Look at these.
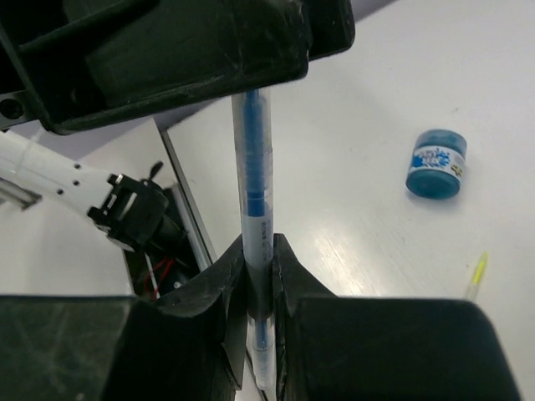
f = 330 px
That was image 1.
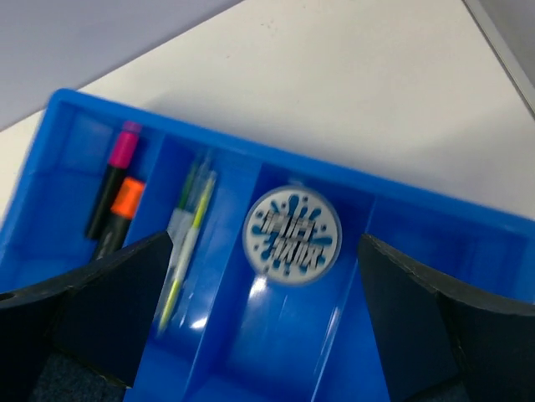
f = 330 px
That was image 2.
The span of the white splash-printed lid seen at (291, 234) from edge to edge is 6.2 centimeters.
